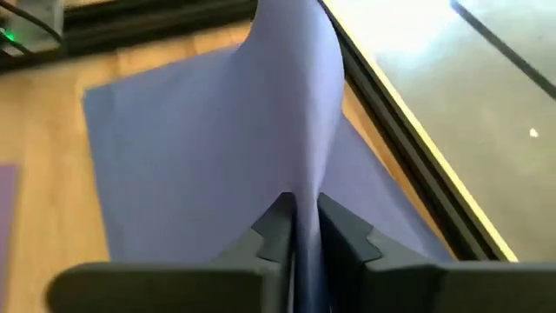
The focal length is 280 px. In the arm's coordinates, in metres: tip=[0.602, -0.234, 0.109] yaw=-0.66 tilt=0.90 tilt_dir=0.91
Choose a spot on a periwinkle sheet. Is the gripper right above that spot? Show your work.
Periwinkle sheet: at (217, 149)
Going straight down, the gripper lands at: (305, 205)
Gap right in the image ≈ -0.064 m
Gap up in the image ≈ 0.094 m
Image right, in the arm's axes = (cos(yaw), sin(yaw)) = (cos(-0.66), sin(-0.66)) = (0.790, -0.613)
Image up, in the arm's axes = (-sin(yaw), cos(yaw)) = (0.613, 0.790)
Move = gap right × image right + gap up × image up = -0.064 × (0.790, -0.613) + 0.094 × (0.613, 0.790) = (0.007, 0.113) m
New position = tip + move = (0.602, -0.234) + (0.007, 0.113) = (0.609, -0.121) m
Length of the move = √(0.007² + 0.113²) = 0.113 m
Lined up (within 0.02 m)? 0.113 ≥ 0.02, so no
